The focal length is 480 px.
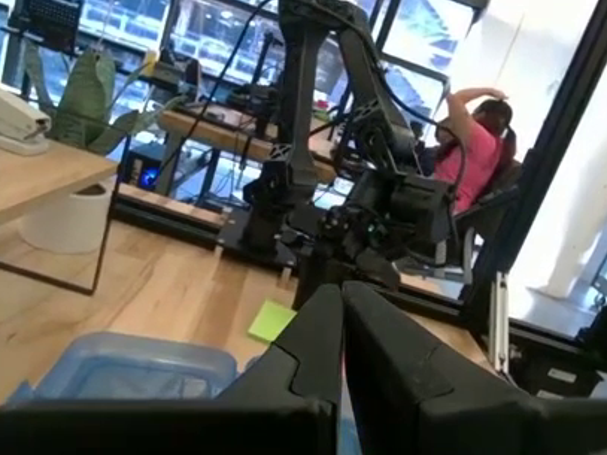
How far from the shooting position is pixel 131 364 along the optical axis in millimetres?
414

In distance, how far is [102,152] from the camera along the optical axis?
0.561 m

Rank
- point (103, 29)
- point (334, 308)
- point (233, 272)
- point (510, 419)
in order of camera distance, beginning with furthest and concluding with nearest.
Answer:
point (103, 29) > point (233, 272) > point (334, 308) > point (510, 419)

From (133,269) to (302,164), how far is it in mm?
277

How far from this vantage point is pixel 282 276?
739mm

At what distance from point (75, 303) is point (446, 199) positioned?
42.3 cm

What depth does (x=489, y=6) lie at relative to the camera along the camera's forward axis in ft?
13.018

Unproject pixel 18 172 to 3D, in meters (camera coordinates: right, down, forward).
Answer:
(-0.217, -0.042, 0.360)

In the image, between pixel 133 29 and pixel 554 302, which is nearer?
pixel 133 29

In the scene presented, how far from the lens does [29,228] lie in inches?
22.55

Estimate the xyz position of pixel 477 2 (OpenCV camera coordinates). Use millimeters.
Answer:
(1443, -1866, 3971)

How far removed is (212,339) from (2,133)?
0.917ft

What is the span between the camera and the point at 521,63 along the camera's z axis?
4.002 meters

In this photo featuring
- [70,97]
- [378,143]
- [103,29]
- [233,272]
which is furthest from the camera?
[103,29]

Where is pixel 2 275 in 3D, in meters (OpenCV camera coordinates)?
(-0.313, 0.050, 0.494)

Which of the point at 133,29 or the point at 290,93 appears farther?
the point at 133,29

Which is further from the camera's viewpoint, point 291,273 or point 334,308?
point 291,273

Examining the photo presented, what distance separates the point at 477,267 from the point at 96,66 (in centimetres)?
61.9

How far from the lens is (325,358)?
69 millimetres

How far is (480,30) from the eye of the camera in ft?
13.134

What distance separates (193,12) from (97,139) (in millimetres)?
3407

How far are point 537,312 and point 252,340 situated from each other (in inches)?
135.55

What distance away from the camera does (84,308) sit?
0.489 meters
